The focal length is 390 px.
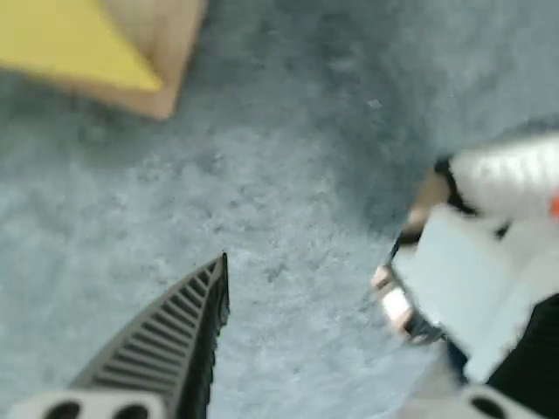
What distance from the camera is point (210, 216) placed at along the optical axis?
0.16m

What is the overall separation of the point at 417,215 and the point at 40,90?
0.550 ft

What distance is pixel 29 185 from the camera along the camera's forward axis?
0.459 feet

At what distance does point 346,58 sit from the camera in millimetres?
154

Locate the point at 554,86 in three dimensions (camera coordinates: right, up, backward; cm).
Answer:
(13.3, 6.0, -19.0)

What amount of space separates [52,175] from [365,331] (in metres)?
0.17

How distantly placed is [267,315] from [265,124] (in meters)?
0.10

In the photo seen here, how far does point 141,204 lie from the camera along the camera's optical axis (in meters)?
0.15

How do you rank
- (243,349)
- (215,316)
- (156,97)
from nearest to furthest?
(215,316) → (156,97) → (243,349)

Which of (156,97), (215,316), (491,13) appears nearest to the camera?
(215,316)

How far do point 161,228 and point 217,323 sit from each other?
0.220 feet

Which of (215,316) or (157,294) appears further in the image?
(157,294)

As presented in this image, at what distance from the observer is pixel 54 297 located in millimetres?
161

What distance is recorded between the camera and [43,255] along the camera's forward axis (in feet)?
0.50

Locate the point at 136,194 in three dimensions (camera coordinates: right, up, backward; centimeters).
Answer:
(-5.4, 0.7, -15.2)

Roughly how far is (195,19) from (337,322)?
0.16 m

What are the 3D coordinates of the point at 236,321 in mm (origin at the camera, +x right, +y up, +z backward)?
(-20, -54, -194)

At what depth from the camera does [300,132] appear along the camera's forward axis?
161 millimetres

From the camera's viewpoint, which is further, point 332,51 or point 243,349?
point 243,349

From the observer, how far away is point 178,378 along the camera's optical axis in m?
0.08

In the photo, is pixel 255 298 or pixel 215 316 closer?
pixel 215 316

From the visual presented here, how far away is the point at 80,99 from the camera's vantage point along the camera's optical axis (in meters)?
0.13

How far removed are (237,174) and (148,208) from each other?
37mm
